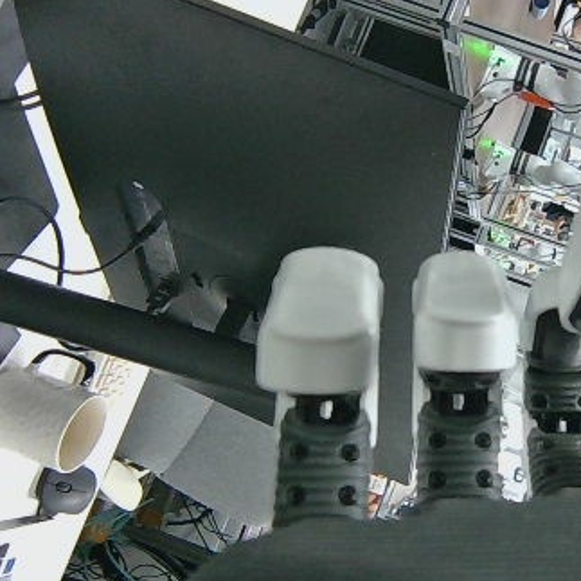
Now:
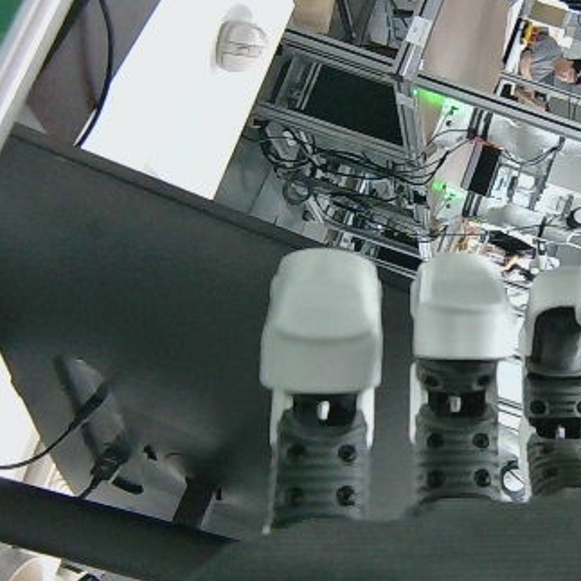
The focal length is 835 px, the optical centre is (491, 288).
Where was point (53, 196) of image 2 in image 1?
[113, 12]
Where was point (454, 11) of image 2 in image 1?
out of view
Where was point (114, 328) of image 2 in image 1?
[164, 145]
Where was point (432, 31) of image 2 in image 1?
out of view
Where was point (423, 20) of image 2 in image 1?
out of view
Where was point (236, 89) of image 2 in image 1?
out of view
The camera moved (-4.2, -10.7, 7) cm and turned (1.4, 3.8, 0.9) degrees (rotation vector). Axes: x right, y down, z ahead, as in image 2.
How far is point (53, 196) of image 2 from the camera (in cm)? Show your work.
Match in image 1: (113, 12)
Lens distortion: small
Without the rotation = (113, 12) rotated by (-1.4, -3.8, -0.9) degrees = (43, 32)
Parallax in y = 32 − 196 = -164 px
Pixels from centre = 32 − 288 = -256 px
Depth = (focal length × move down − pixels from centre × move ahead) ÷ parallax = (835 × (-10.7) − (-256) × 7) ÷ (-164) = (-8934.5 − (-1792)) ÷ (-164) = -7142.5 ÷ (-164) = 43.6 cm
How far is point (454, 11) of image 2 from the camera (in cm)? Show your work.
Match in image 1: out of view, so can't triangulate
Depth ≈ 246.3 cm
